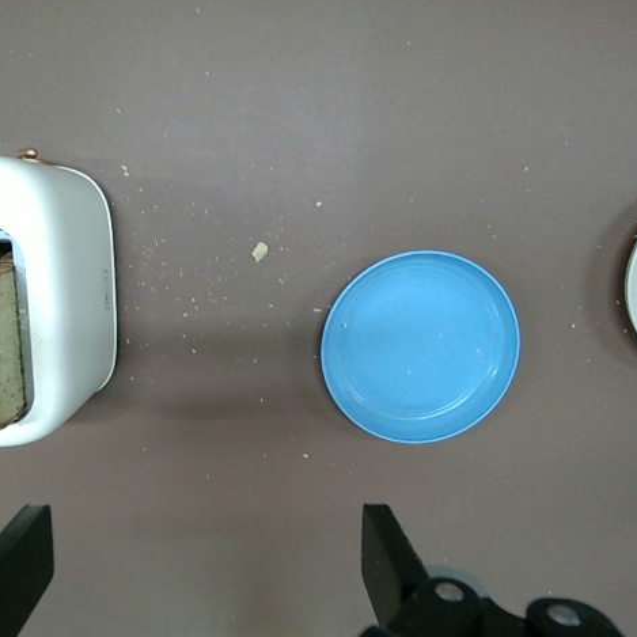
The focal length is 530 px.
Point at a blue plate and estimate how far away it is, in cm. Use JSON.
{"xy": [421, 345], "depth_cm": 54.1}
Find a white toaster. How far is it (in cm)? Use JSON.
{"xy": [61, 284], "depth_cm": 39.4}
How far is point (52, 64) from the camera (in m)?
0.50
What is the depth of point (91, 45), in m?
0.50
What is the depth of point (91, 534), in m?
0.59
